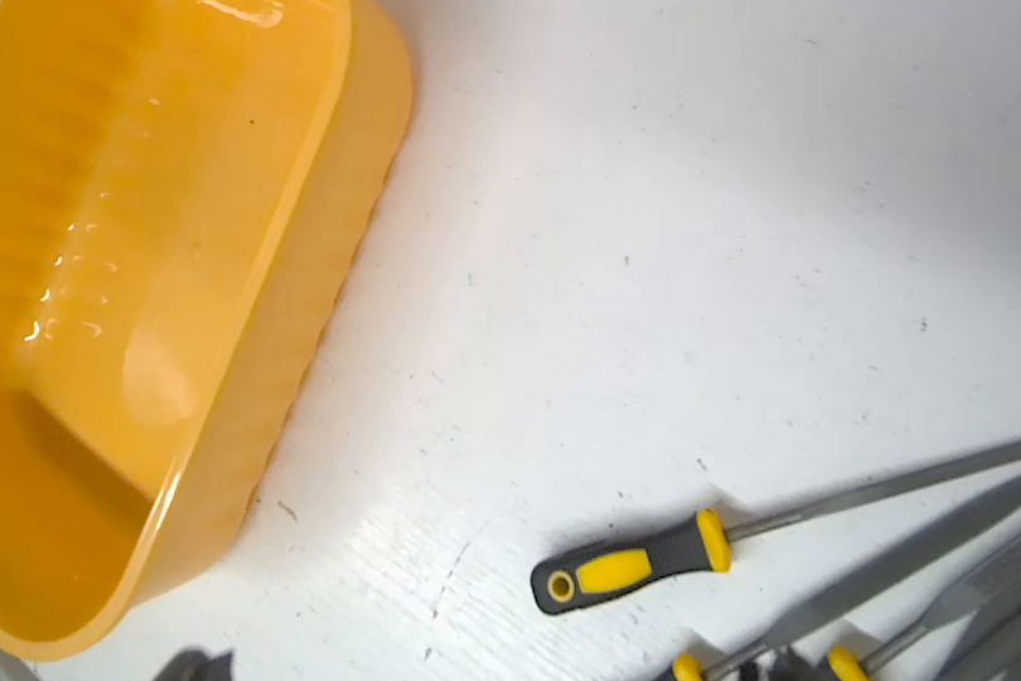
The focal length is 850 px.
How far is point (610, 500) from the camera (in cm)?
26.9
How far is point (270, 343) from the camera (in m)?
0.284
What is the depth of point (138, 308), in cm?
35.6
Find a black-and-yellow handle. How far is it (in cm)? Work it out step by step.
Position in the image: (603, 570)
Endpoints: (532, 588), (726, 537)
Apparent size = √((726 − 532)² + (588 − 537)²) = 201 px
Physical size ≈ 6.0 cm
Depth = focal length × physical size / apparent size = 850 × 6.0 / 201 = 25.4 cm
